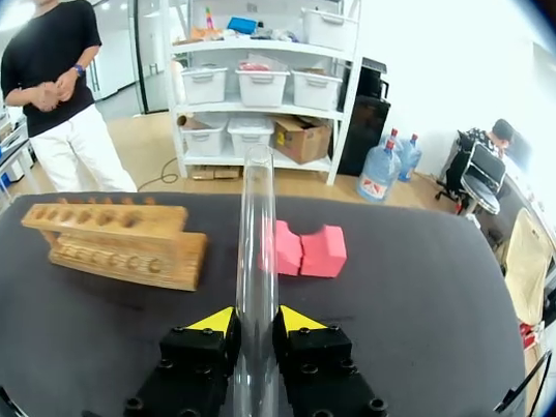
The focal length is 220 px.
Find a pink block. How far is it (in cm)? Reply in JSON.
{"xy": [325, 255], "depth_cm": 21.1}
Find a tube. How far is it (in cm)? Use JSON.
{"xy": [257, 376], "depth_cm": 8.9}
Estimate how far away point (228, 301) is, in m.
0.208
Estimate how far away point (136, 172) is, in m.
1.696
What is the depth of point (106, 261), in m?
0.207
